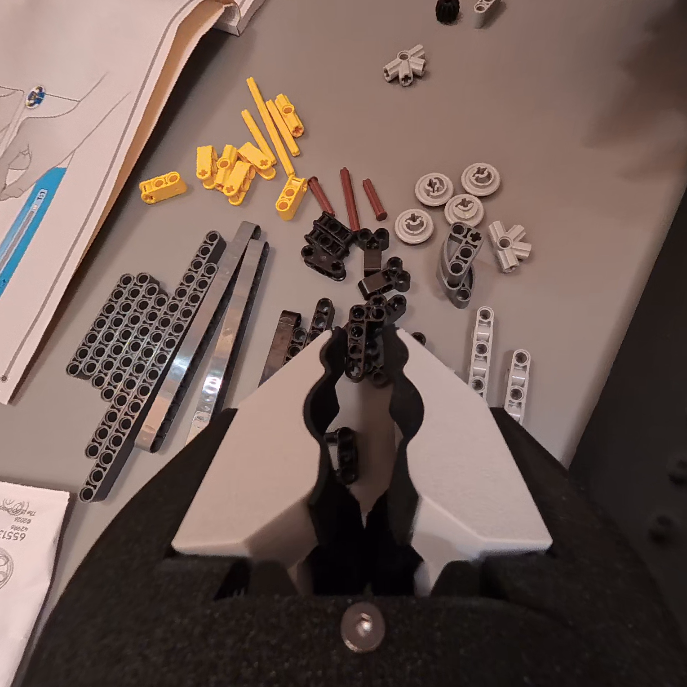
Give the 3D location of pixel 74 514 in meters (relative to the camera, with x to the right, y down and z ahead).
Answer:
(-0.117, 0.077, 0.163)

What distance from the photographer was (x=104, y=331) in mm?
181

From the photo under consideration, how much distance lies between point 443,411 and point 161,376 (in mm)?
135

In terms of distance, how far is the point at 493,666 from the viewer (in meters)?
0.041

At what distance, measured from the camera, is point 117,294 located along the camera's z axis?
190mm

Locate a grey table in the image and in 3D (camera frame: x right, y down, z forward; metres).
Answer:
(544,98), at (0.108, -0.129, 0.198)

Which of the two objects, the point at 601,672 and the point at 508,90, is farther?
the point at 508,90

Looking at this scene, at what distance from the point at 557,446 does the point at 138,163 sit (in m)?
0.261

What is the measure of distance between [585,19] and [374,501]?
283mm

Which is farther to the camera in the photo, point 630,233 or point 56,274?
point 56,274

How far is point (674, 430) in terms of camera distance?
11.9cm

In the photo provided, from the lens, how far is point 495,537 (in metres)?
0.060

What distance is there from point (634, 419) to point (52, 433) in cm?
24.9

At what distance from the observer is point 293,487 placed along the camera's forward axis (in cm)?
7.3

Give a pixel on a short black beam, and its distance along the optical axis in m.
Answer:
(358, 347), 0.155 m

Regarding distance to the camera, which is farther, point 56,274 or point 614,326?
point 56,274

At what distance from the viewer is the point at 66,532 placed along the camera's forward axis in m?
0.161

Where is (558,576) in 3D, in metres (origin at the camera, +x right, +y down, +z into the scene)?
(0.036, 0.038, 0.054)

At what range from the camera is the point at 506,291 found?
6.56 inches
